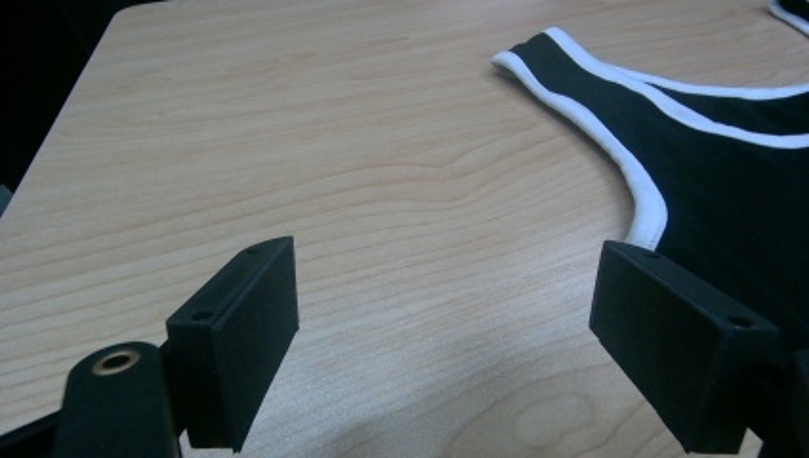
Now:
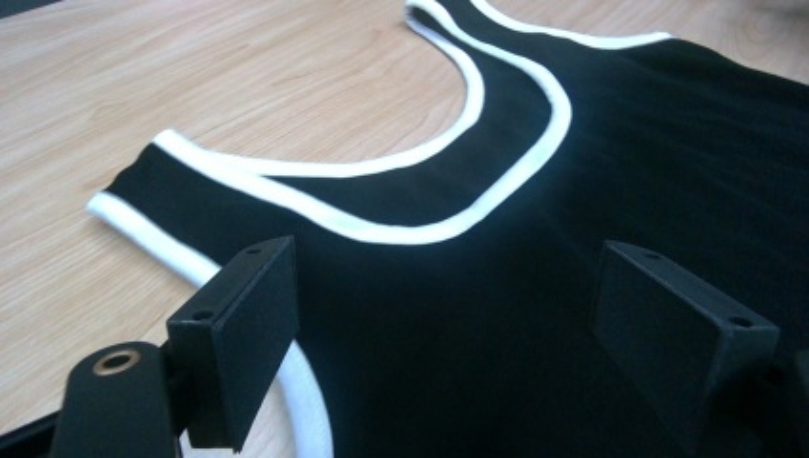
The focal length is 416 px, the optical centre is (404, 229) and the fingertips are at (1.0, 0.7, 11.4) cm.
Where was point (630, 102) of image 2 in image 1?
out of view
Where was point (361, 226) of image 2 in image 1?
[699, 119]
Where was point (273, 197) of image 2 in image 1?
[626, 84]
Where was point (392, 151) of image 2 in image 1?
[734, 87]
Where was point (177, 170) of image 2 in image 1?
[558, 52]
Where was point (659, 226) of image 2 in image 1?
out of view
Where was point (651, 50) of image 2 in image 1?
out of view
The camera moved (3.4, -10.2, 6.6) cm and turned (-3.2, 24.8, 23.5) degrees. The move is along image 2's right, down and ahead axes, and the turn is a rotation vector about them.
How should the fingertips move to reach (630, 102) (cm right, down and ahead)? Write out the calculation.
Same point in image 1: out of view, so can't triangulate
Depth by eye ≈ 23.1 cm
Right of the camera ≈ 12.7 cm
Down from the camera ≈ -7.1 cm
Offset = (right, down, depth) - fingertips = (12.7, -7.1, 23.1) - (1.0, 0.7, 11.4) = (11.7, -7.8, 11.7) cm
Between the fingers? no
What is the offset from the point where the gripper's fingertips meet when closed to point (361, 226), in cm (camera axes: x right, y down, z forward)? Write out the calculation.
Same point in image 1: (699, 119)
Lens distortion: small
Corrected for the turn = (699, 119) rotated by (3.2, -24.8, -23.5) degrees = (429, 52)
Parallax in y = 52 - 226 = -174 px
Pixels from centre = 52 - 229 = -177 px
Depth = (focal length × move down - pixels from centre × move ahead) / parallax = (416 × (-10.2) - (-177) × 6.6) / (-174) = (-4243.2 - (-1168.2)) / (-174) = -3075 / (-174) = 17.7 cm
Right of the camera = (x - centre x) × depth / focal length = (361 - 404) × 17.7 / 416 = -1.8 cm
Down from the camera = (y - centre y) × depth / focal length = (226 - 229) × 17.7 / 416 = -0.1 cm
Offset = (right, down, depth) - fingertips = (-1.8, -0.1, 17.7) - (1.0, 0.7, 11.4) = (-2.8, -0.8, 6.3) cm
Between the fingers? no
